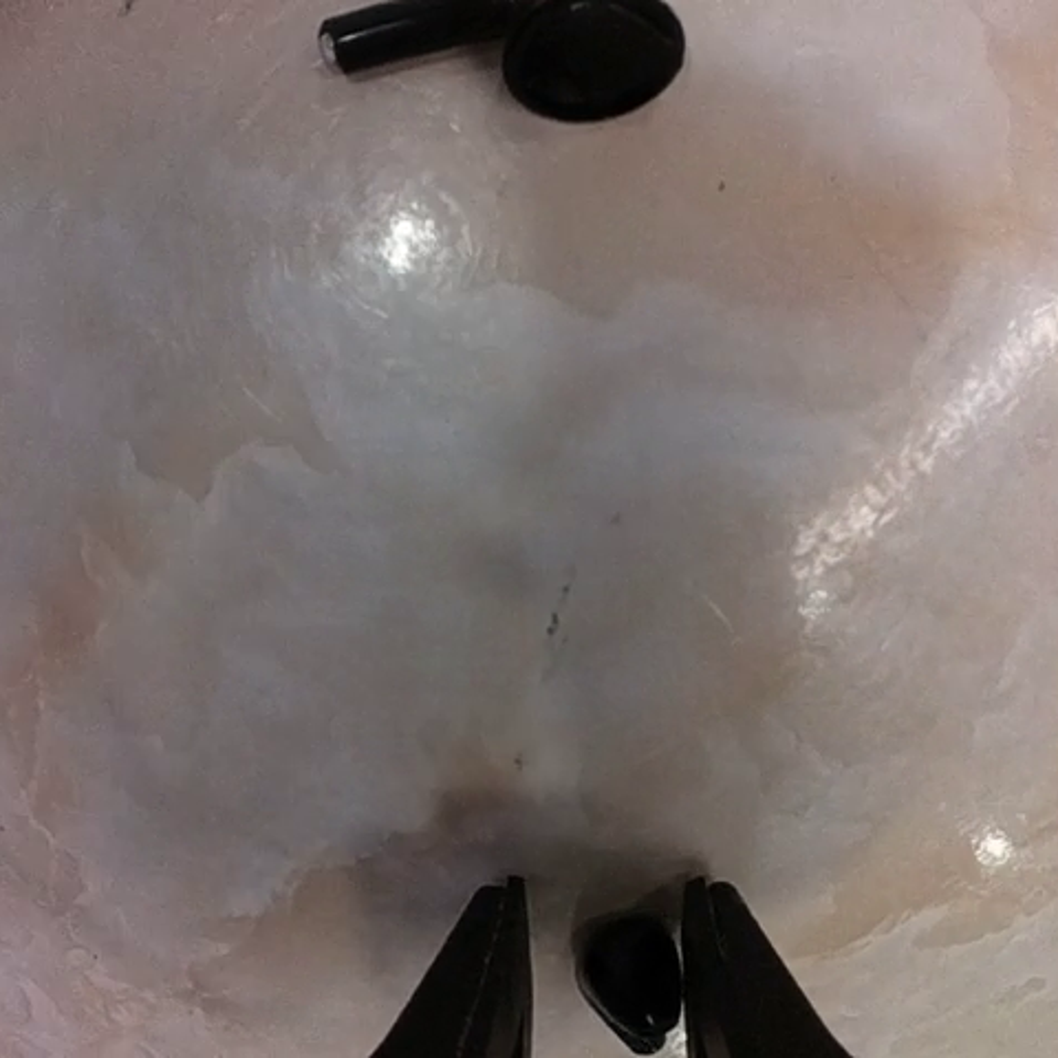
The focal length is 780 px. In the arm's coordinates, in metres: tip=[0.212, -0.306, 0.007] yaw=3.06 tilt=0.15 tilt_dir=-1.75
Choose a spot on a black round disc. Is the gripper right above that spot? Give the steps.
Black round disc: at (585, 60)
Spot straight below the gripper: (605, 915)
Gap right in the image: about 0.001 m
Gap up in the image: about 0.098 m
Image right, in the arm's axes = (cos(yaw), sin(yaw)) = (cos(3.06), sin(3.06)) = (-0.997, 0.082)
Image up, in the arm's axes = (-sin(yaw), cos(yaw)) = (-0.082, -0.997)
Move = gap right * image right + gap up * image up = 0.001 * (-0.997, 0.082) + 0.098 * (-0.082, -0.997) = (-0.009, -0.098) m
Target = tip + move = (0.212, -0.306) + (-0.009, -0.098) = (0.203, -0.404) m
Length of the move = sqrt((-0.009)^2 + (-0.098)^2) = 0.098 m
Lined up (within 0.02 m)? 0.098 >= 0.02, so no
